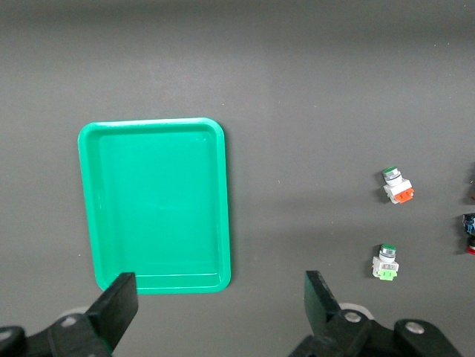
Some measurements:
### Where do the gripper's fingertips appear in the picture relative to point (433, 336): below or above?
above

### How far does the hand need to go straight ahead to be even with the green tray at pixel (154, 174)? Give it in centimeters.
38.9

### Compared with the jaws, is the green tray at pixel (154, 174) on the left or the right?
left

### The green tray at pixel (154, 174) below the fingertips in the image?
no

